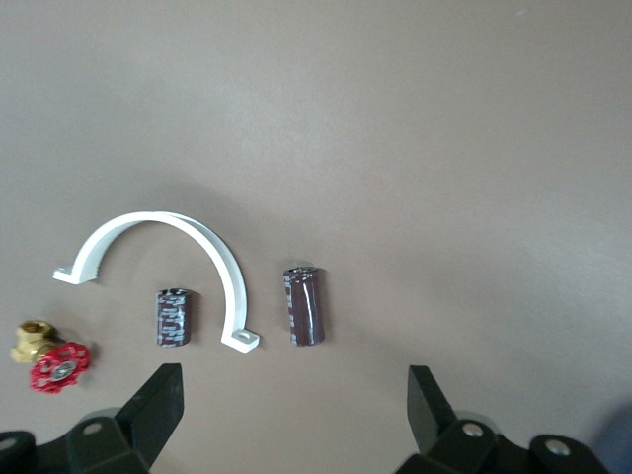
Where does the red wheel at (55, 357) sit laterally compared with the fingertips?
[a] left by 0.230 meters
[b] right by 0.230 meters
a
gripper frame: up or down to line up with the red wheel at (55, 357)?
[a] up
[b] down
b
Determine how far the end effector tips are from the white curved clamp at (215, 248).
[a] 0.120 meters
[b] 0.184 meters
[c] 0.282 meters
b
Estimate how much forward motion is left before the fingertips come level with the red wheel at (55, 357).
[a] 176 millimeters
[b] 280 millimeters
a
